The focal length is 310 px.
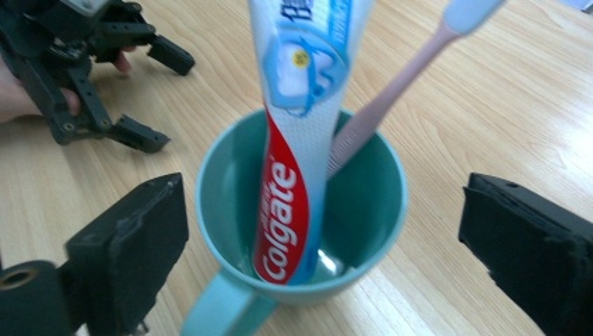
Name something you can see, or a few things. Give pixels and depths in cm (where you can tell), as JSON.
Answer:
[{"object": "toothpaste tube", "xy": [297, 139], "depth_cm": 11.3}, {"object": "teal mug", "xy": [362, 231]}, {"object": "pink toothbrush", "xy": [392, 98], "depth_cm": 12.3}]

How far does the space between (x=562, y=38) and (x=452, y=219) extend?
10.42 inches

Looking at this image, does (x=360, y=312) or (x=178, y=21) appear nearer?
(x=360, y=312)

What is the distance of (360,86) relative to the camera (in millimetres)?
294

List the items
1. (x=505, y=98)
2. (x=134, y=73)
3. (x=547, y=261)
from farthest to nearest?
(x=134, y=73)
(x=505, y=98)
(x=547, y=261)

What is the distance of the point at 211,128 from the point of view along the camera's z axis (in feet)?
0.891

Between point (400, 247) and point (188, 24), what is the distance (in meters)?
0.333

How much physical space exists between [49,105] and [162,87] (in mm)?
112

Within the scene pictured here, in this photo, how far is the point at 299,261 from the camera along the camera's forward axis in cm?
14.2

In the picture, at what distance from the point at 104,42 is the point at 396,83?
0.800 feet

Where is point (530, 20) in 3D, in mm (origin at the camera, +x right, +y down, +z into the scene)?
(265, -166, 341)

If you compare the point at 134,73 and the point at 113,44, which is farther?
the point at 134,73

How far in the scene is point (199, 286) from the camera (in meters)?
0.201

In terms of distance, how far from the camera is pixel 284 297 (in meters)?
0.114

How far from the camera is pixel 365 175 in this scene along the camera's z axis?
160mm

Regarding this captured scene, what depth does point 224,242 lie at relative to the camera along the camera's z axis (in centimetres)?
14.4

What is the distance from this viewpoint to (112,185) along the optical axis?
9.57 inches

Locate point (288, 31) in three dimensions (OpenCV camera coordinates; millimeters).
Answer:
(-2, -44, 97)
